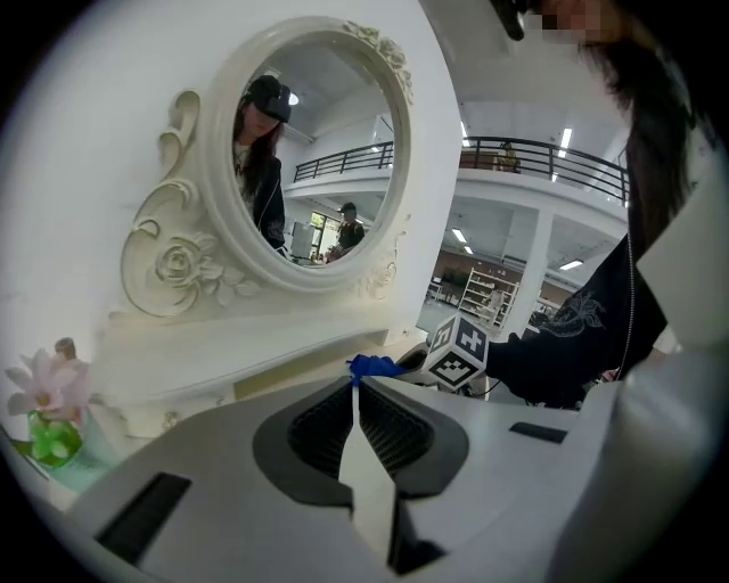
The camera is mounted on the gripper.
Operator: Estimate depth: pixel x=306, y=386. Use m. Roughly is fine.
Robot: 0.09m
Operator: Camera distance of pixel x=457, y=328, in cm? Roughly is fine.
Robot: 22cm
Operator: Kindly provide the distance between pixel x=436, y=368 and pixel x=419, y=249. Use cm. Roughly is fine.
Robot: 60cm
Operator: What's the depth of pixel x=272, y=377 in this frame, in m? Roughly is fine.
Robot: 0.27m
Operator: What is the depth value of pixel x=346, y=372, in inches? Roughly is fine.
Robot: 14in
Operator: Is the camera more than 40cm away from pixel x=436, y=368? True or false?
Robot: false
